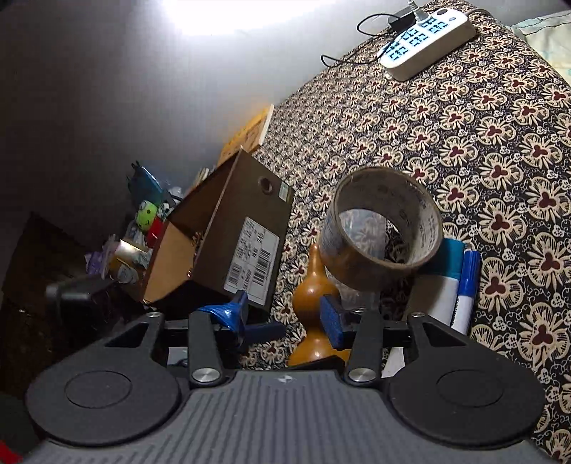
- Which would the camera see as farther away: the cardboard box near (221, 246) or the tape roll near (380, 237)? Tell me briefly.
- The cardboard box, it's more distant.
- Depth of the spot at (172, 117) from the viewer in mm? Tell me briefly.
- Maybe 790 millimeters.
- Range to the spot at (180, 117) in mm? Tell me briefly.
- 788 millimeters or so.
